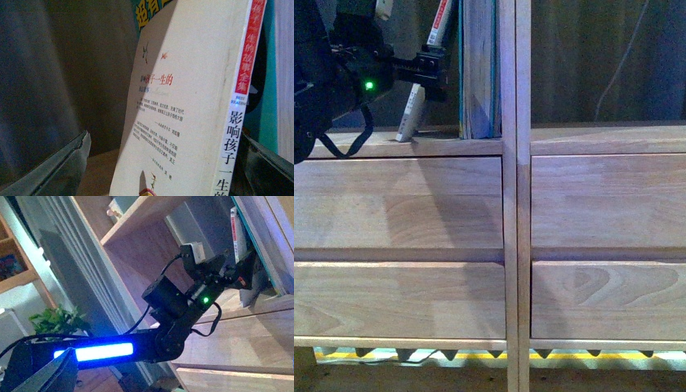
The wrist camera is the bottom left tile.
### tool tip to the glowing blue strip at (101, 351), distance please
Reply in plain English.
The gap is 325 mm.

